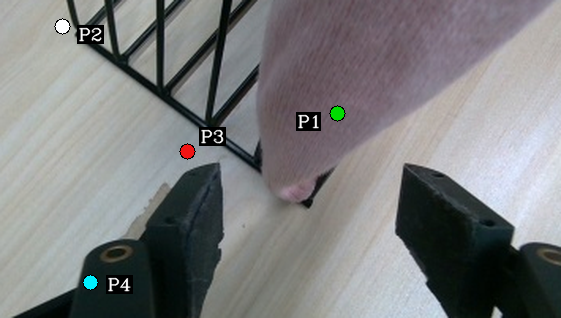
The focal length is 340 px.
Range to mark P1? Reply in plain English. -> About 8.0 centimetres from the camera.
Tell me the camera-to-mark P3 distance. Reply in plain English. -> Close to 18.2 centimetres.
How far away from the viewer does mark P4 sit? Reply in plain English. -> That's 5.8 centimetres.
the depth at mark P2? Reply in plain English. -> That's 20.1 centimetres.
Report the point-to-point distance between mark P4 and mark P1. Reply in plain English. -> 6.0 centimetres or so.
